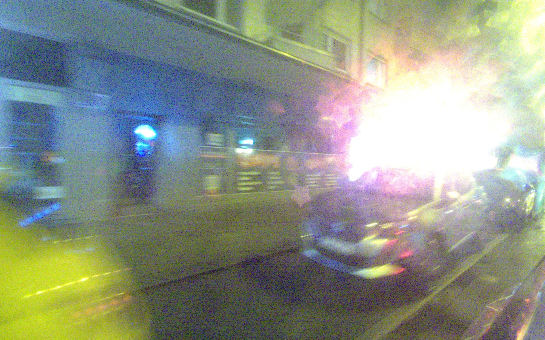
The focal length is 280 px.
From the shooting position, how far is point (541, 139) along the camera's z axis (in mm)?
42990

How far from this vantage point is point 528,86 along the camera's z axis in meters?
60.0

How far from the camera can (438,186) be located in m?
3.94

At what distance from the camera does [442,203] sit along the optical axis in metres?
3.75

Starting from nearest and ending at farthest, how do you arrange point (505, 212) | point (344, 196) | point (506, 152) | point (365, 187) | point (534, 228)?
point (344, 196) → point (365, 187) → point (505, 212) → point (534, 228) → point (506, 152)

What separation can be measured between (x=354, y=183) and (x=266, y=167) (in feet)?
13.3

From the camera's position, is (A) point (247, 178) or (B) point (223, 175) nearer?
(B) point (223, 175)

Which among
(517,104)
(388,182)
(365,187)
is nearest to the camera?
(365,187)

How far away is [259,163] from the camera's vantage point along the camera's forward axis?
8445 mm

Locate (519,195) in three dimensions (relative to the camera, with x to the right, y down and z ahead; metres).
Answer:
(5.86, 0.65, 6.60)

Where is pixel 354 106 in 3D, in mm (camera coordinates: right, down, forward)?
(3396, -2309, 11166)

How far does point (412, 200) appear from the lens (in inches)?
146

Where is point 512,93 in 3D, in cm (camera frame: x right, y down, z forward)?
(4267, -1242, 4942)

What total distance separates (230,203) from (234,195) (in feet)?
0.82

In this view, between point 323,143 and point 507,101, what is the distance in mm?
51705

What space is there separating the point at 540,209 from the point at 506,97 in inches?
1898

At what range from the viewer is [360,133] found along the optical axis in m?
11.9

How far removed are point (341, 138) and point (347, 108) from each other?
1.18 meters

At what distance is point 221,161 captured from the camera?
25.1 ft

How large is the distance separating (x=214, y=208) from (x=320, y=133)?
660 centimetres

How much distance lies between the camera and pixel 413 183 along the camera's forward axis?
19.6 ft

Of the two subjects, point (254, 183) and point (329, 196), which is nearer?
point (329, 196)

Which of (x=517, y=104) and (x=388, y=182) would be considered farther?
(x=517, y=104)
